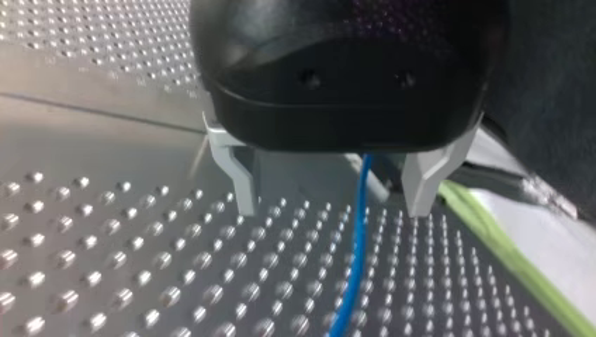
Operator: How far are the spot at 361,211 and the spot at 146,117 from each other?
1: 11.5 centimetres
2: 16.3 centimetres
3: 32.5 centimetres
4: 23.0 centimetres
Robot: 2: 16.3 centimetres
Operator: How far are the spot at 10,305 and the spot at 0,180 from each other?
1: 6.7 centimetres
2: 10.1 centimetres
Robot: 1: 6.7 centimetres
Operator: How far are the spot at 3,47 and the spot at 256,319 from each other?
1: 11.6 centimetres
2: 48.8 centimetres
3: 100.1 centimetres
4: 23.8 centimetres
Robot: 4: 23.8 centimetres
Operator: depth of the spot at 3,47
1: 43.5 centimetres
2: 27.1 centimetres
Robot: 2: 27.1 centimetres
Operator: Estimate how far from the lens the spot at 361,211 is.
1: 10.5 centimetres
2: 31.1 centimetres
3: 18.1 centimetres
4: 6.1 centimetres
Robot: 2: 31.1 centimetres
